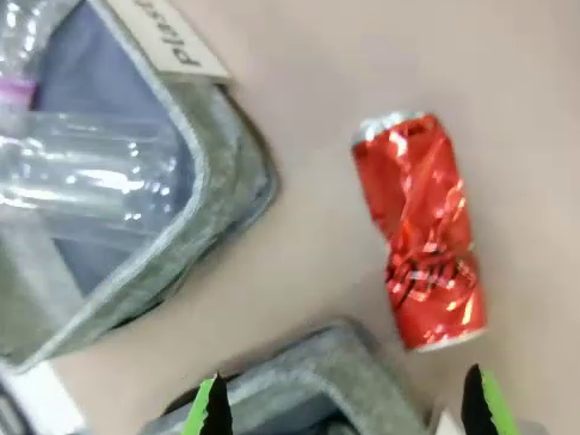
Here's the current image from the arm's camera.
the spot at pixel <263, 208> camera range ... 27.1 centimeters.
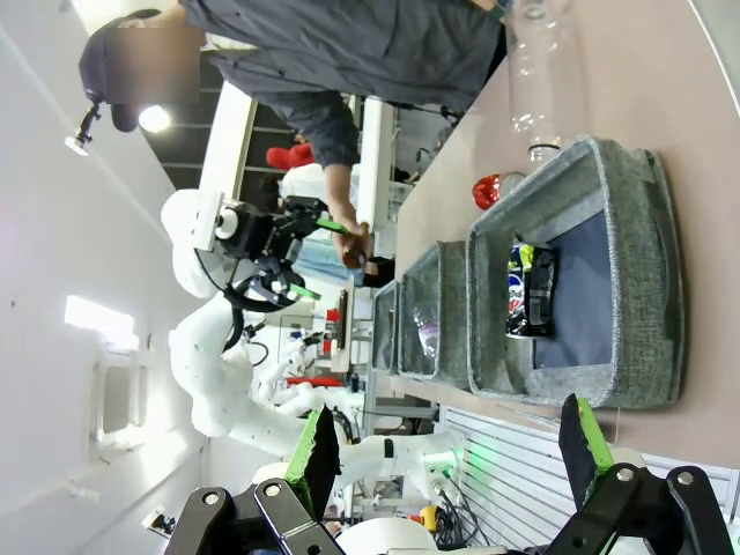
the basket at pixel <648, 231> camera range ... 27.4 centimeters.
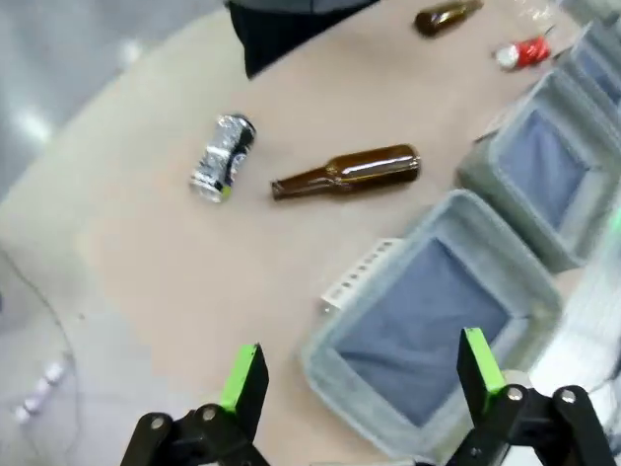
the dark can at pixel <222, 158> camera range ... 43.1 centimeters.
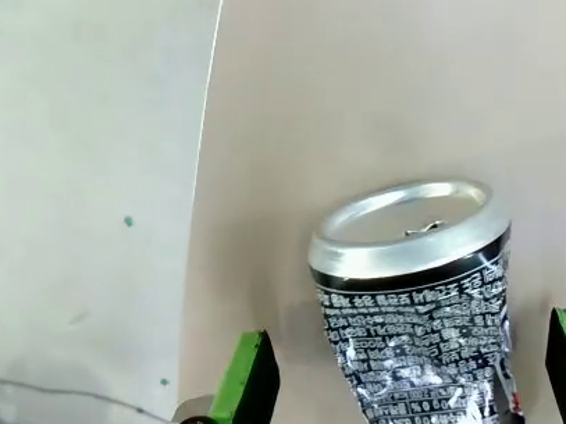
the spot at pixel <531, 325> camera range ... 14.6 centimeters.
